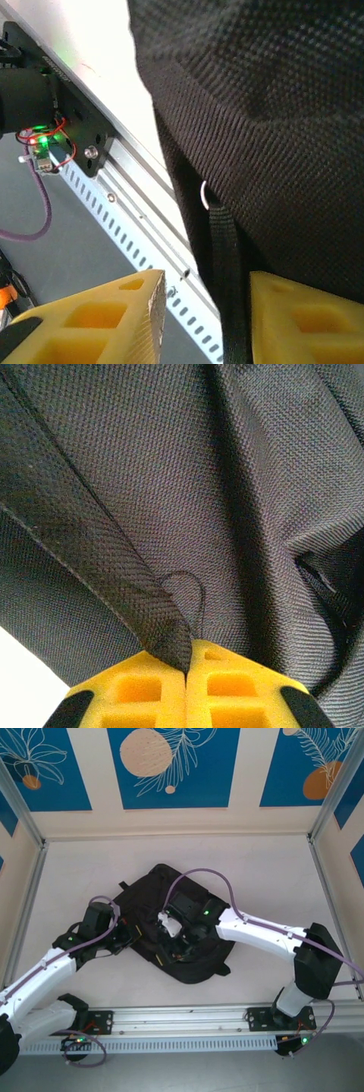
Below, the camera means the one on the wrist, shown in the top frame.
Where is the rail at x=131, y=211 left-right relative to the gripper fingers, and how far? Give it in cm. left 7.5
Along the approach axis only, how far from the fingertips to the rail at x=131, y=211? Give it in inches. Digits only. 7.8
